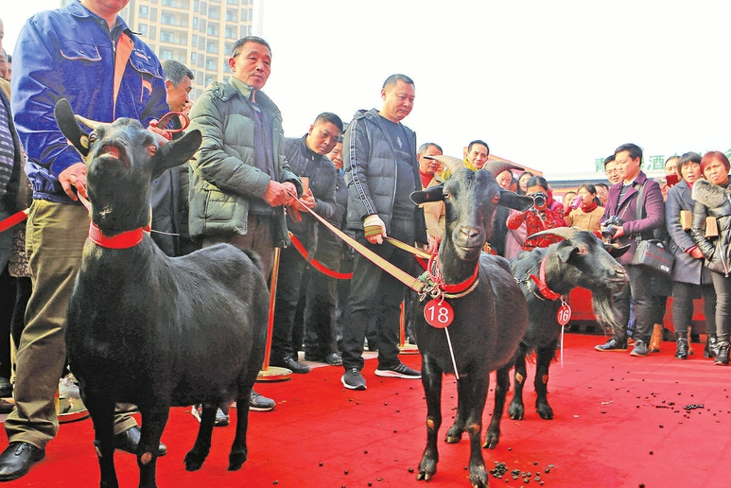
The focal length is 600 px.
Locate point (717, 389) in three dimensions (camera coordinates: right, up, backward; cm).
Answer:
(311, -128, -541)

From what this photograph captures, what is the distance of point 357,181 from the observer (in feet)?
16.7

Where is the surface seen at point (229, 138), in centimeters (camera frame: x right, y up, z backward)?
(-97, 75, -418)

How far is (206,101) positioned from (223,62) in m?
79.7

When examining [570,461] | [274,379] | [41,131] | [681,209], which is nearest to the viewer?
[41,131]

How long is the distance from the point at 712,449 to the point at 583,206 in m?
6.10

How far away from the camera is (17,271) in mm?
4208

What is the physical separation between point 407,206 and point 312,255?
102cm

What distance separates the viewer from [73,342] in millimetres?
2212

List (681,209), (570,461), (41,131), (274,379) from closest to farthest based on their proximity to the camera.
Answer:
1. (41,131)
2. (570,461)
3. (274,379)
4. (681,209)

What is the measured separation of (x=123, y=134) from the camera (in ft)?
6.78

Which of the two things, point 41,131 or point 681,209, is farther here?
point 681,209

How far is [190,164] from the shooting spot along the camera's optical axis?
14.3 feet

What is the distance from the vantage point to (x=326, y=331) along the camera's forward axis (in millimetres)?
6576

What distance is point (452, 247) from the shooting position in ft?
9.83

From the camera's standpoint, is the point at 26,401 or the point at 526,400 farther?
the point at 526,400

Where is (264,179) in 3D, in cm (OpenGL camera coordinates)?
(-69, 44, -401)

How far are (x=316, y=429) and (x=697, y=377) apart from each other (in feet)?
14.0

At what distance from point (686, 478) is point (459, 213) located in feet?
5.71

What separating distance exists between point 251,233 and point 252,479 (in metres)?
1.87

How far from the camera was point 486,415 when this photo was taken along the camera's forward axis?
167 inches

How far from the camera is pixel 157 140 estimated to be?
2230 mm

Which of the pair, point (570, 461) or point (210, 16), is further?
point (210, 16)
